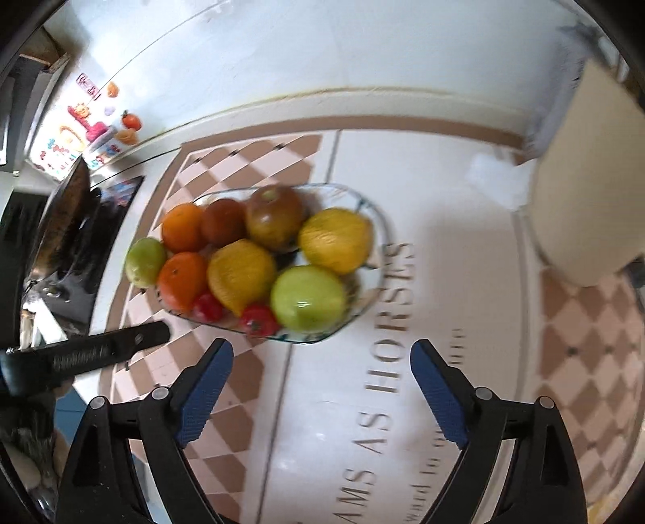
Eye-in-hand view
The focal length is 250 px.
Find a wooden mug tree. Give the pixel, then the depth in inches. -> This image doesn't seem to have a wooden mug tree in it.
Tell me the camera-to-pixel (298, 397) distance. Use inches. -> 8.1 inches.
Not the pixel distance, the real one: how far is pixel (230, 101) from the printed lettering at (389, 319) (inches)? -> 15.7 inches.
